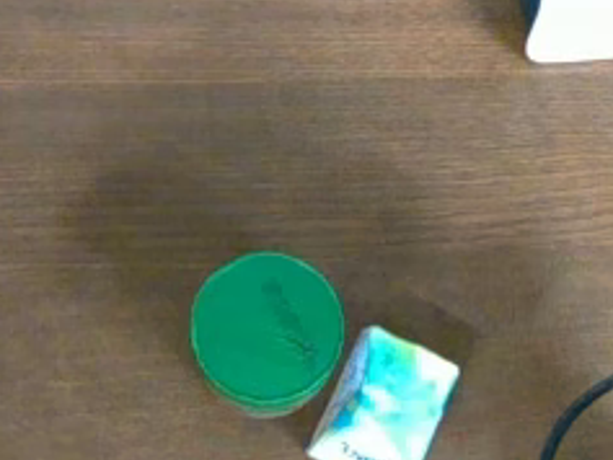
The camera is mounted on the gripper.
The camera's distance to the green lid comes out to 363 mm.
Measured across, the green lid comes to 66 mm.
Judging by eye, the teal packet is 417 mm from the camera.
